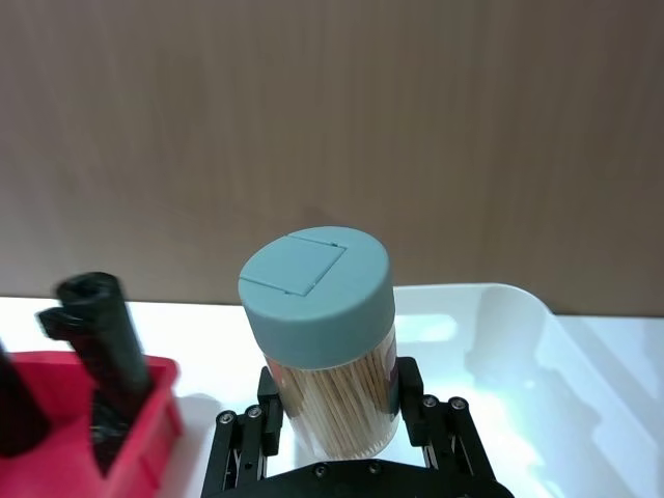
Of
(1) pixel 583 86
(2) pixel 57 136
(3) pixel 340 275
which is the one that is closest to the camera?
(3) pixel 340 275

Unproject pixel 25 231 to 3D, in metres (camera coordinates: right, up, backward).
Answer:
(-0.372, 0.022, -0.494)

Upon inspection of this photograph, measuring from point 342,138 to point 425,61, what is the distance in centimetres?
10.1

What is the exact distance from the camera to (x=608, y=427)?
255mm

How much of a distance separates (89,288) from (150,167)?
0.194m

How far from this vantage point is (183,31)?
36.2cm

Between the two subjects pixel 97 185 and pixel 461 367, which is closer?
pixel 461 367

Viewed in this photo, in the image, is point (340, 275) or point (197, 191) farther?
point (197, 191)

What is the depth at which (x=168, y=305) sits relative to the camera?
53.4 centimetres

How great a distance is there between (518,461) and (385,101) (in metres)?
0.331

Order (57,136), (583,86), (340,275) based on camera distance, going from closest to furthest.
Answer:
1. (340,275)
2. (583,86)
3. (57,136)

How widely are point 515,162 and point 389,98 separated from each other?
0.138 m

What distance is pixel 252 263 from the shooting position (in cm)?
12.9

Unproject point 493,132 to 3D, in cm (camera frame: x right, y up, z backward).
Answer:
(15.3, 11.0, -38.3)

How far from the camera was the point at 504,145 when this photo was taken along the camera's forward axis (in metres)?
0.389

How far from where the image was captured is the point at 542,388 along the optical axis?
32.5cm

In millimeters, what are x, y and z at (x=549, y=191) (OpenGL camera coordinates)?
(220, 58, -408)

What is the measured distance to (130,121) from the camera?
0.410 meters

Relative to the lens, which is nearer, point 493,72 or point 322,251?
point 322,251

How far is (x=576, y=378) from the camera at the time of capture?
0.285 m

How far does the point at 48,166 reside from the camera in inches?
17.50

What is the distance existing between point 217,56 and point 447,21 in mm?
204

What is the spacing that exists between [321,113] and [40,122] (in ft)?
0.959
